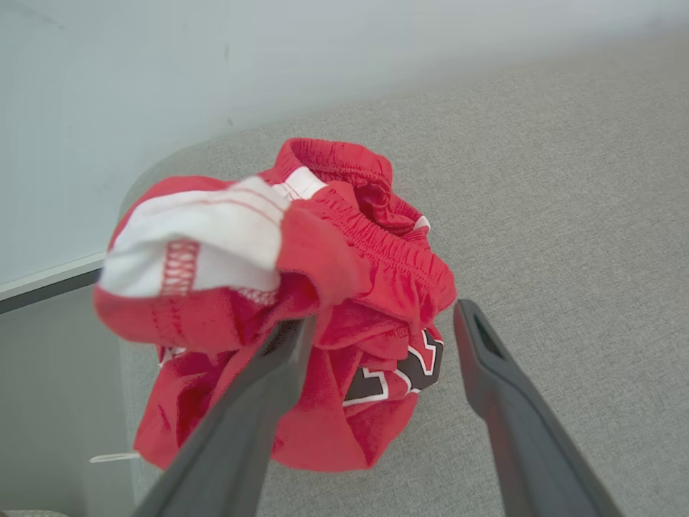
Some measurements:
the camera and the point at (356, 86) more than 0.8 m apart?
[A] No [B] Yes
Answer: [A] No
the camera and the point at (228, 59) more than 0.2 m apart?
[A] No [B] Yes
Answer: [B] Yes
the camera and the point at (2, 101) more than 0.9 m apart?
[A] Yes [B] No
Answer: [B] No
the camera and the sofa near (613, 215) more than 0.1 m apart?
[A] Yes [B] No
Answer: [A] Yes
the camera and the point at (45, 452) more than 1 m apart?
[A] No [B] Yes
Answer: [A] No
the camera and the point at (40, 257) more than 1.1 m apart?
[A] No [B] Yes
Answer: [A] No
